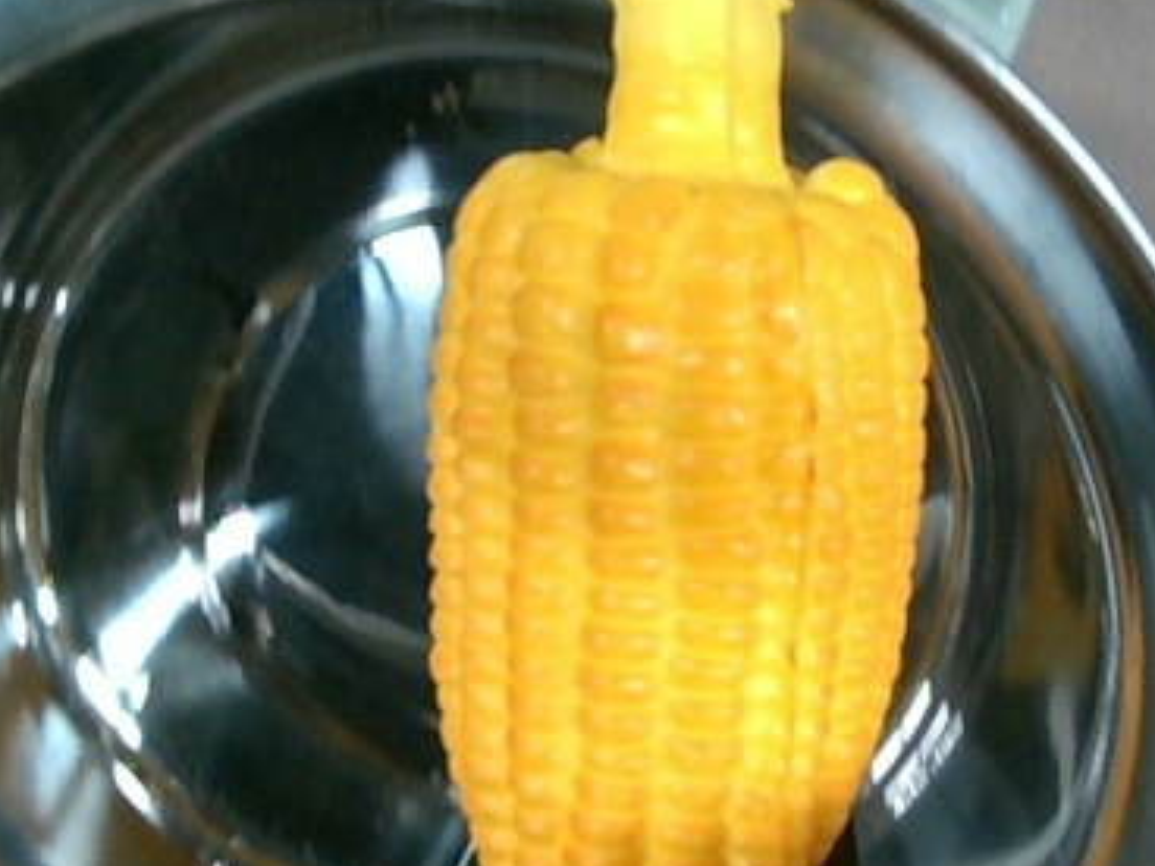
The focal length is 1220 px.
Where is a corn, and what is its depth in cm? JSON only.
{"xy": [676, 390], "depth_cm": 10.8}
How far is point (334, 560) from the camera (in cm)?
28.6
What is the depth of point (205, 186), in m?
0.23
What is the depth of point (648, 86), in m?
0.12
